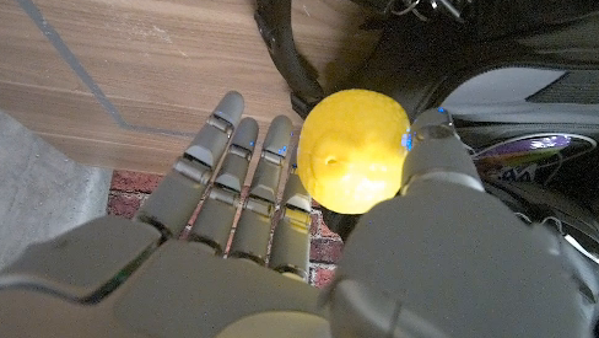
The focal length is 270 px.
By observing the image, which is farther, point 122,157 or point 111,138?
point 122,157

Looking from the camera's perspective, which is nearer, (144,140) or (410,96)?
(410,96)

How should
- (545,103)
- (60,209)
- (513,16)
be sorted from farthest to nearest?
(60,209) → (545,103) → (513,16)

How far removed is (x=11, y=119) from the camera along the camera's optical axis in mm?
467

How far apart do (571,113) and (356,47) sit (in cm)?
21.4

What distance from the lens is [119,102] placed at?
42.1 cm

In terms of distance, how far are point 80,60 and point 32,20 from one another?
0.194 feet

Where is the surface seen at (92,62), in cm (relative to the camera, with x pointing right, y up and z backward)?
(-27.3, 12.9, -34.5)

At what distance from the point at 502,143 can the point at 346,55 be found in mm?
211

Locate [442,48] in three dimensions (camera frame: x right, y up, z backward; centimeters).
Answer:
(9.2, 7.2, -19.8)

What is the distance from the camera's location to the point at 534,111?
29.3 cm

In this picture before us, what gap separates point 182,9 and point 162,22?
31mm

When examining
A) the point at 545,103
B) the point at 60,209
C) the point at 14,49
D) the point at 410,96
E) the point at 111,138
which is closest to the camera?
the point at 410,96

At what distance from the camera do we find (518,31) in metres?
0.182

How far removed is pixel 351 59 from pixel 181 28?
19.4 cm

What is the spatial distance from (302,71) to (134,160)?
0.524 m

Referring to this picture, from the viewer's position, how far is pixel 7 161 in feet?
1.516

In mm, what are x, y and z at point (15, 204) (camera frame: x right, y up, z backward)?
(-567, -65, -482)

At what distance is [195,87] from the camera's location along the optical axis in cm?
38.5

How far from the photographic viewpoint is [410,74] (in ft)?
0.696

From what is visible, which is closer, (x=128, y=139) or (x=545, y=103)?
(x=545, y=103)

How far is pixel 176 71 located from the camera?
1.171 feet

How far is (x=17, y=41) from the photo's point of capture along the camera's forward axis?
1.033 feet
